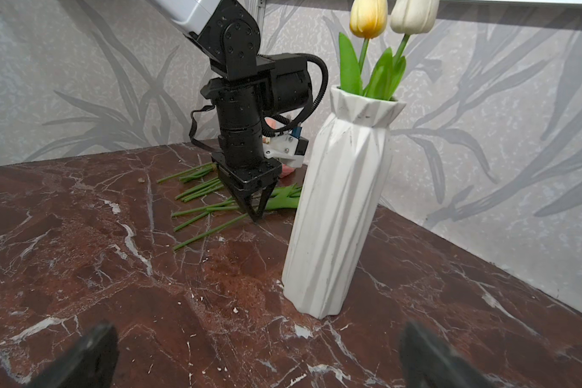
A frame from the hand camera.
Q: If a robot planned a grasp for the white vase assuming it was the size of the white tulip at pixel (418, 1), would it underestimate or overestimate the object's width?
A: underestimate
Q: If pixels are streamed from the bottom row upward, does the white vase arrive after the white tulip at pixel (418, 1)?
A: no
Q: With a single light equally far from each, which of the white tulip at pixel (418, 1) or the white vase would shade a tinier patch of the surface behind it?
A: the white tulip
